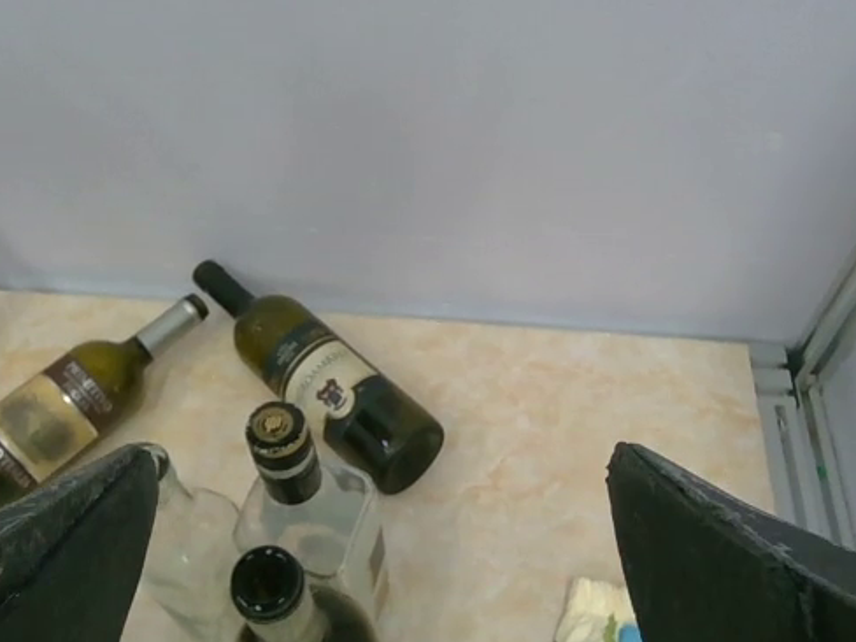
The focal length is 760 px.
- left/right shift for the wine bottle near [378, 427]: 1.4 cm left
- axial distance tip to the wine bottle near [378, 427]: 25.5 cm
